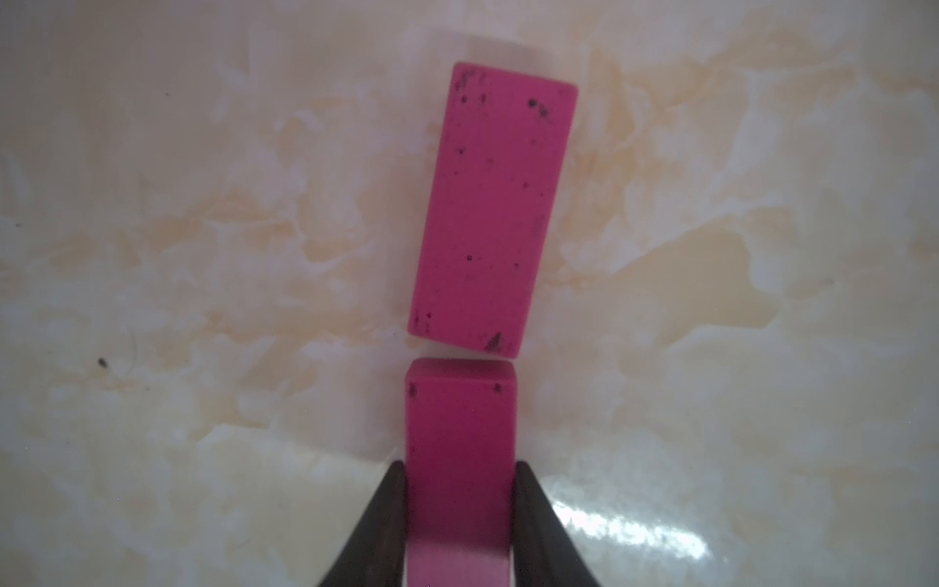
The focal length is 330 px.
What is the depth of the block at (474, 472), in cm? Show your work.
Physical span: about 2.7 cm
Edges: (406, 472), (513, 472)
Apparent span = 513 - 406 = 107 px
Depth = focal length * physical span / apparent span = 330 * 2.7 / 107 = 8.3 cm
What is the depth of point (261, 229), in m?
0.096
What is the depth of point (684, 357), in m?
0.090
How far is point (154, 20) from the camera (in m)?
0.091
